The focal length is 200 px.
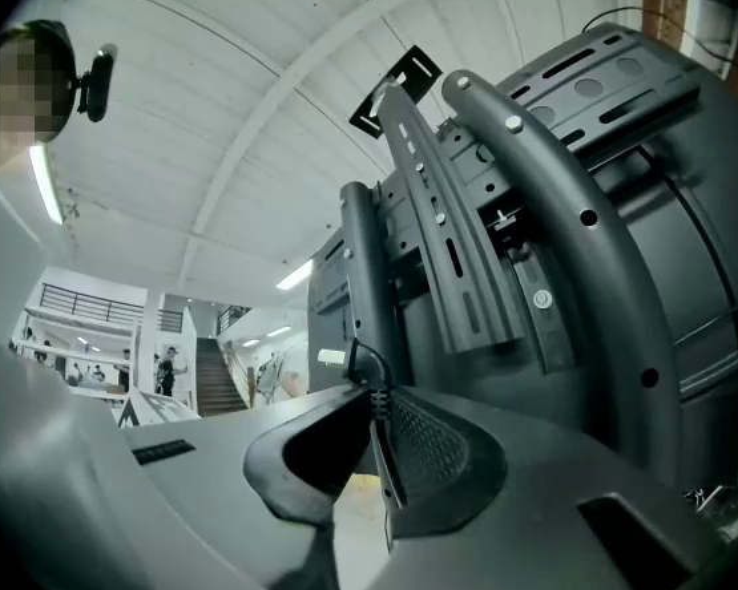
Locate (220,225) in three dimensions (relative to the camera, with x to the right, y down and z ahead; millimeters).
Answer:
(-1695, -766, 1957)

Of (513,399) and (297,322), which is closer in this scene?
(513,399)

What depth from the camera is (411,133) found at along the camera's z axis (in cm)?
25.1

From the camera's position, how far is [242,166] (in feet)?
4.66

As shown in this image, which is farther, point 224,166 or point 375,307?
point 224,166

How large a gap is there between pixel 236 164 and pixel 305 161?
0.58m

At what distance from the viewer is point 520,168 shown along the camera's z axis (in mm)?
111

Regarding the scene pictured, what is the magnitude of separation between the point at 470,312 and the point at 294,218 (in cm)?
237.2

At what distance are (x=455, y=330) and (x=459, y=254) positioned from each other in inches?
2.92

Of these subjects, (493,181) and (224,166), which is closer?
(493,181)

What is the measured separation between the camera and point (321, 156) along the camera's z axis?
151.2cm

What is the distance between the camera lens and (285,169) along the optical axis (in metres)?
1.56

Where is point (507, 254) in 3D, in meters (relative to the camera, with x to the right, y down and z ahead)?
(0.150, -0.043, 0.188)

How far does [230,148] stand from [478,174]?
73.78 inches

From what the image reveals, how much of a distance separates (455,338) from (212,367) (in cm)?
689.1

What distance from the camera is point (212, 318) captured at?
566.1 cm

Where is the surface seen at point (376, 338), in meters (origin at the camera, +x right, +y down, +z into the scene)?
(0.008, 0.046, 0.211)

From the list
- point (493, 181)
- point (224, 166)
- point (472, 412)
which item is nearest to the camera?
point (472, 412)

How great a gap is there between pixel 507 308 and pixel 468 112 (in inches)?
7.67

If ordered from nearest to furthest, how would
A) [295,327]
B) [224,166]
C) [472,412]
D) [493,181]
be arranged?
[472,412]
[493,181]
[224,166]
[295,327]

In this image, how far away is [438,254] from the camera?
20.3cm

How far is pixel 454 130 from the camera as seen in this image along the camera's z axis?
0.653ft

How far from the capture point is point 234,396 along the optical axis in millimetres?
4755
